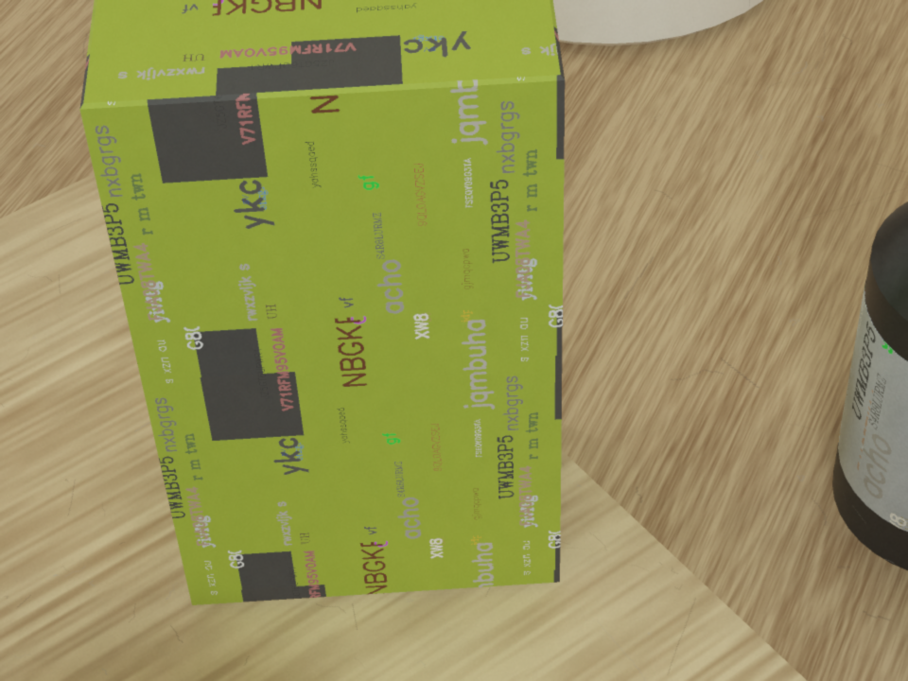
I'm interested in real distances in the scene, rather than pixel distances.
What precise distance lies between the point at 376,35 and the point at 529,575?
0.164m

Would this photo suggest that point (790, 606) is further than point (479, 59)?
Yes

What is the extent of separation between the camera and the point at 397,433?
0.445 meters

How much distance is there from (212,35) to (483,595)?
0.174m

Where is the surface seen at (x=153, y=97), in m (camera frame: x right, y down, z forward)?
(-0.058, -0.047, 0.371)

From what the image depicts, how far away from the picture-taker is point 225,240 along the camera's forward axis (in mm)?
398

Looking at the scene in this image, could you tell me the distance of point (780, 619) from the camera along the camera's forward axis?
48.1cm

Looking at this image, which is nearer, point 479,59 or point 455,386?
point 479,59

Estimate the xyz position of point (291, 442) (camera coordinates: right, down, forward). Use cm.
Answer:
(-3.8, 2.4, 44.5)

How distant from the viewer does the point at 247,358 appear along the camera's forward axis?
424 millimetres

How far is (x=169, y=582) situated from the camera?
49.5 centimetres

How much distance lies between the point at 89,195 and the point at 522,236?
239 millimetres

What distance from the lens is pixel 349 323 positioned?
0.417 metres

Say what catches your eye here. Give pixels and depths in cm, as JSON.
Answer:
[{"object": "box", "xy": [341, 283], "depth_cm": 40.8}]

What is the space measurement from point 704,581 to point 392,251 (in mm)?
142

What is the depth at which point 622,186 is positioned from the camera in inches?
23.44

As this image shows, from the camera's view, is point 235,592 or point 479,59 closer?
point 479,59

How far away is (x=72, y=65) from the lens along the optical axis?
0.647 m
